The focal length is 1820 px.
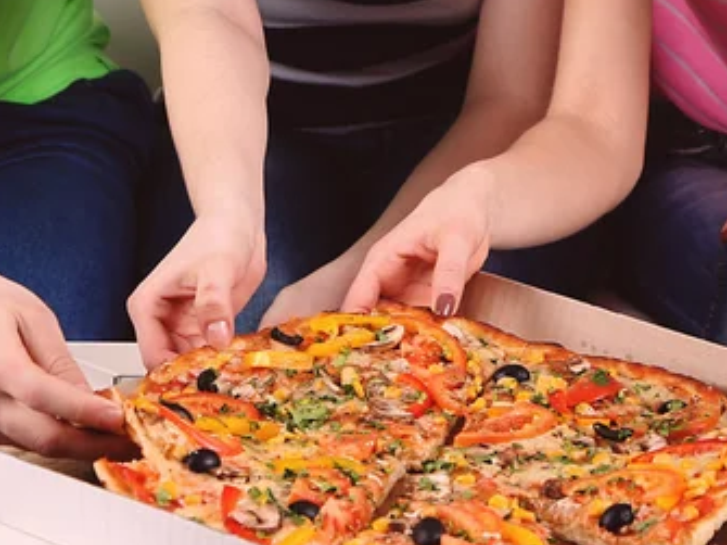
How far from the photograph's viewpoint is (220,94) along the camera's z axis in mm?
1696

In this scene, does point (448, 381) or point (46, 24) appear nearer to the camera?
point (448, 381)

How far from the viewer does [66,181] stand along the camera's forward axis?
1878 millimetres

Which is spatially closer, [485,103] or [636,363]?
[636,363]

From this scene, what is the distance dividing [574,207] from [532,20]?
0.34 metres

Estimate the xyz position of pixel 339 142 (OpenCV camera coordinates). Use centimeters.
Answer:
(-3, -15, 205)

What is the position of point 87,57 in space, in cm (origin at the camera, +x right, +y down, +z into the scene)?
(-31, -24, 205)

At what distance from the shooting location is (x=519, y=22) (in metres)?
1.96

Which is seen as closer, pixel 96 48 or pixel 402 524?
pixel 402 524

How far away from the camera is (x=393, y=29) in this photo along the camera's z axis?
2.01 m

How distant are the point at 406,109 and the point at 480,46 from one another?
0.13 meters

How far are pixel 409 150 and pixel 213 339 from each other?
658mm

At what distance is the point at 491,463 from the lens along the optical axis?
1272mm

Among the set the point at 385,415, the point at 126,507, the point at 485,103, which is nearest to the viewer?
the point at 126,507

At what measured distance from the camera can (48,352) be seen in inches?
52.8

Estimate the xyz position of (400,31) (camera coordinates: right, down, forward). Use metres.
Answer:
(0.04, -0.27, 2.01)

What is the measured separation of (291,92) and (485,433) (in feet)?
2.65

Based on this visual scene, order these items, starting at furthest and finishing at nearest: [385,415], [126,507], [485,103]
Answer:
[485,103] → [385,415] → [126,507]

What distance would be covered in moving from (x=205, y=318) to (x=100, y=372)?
0.39ft

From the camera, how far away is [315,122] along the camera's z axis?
206 cm

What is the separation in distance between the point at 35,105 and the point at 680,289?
0.71 m

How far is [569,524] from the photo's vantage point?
1171mm

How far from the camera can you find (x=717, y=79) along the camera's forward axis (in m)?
1.95
